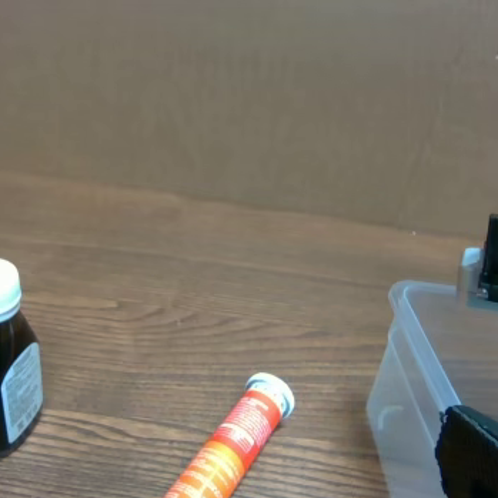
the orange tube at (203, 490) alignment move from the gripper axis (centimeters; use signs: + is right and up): -0.6, -13.0
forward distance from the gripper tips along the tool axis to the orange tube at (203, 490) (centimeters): 8.3
